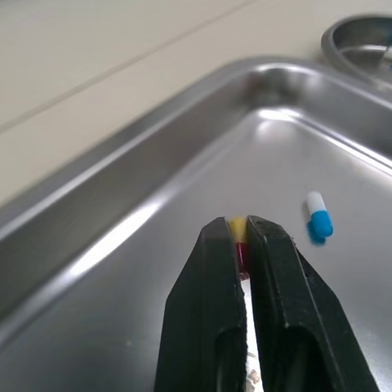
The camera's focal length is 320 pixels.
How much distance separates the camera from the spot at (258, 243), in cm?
8.0 cm.
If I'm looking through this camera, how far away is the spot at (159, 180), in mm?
149 mm.
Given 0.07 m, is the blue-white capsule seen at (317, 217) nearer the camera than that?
No.
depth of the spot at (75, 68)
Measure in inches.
8.3 in.
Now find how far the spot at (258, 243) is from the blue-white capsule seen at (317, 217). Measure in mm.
68 mm.
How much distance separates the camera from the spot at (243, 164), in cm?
16.3 cm.
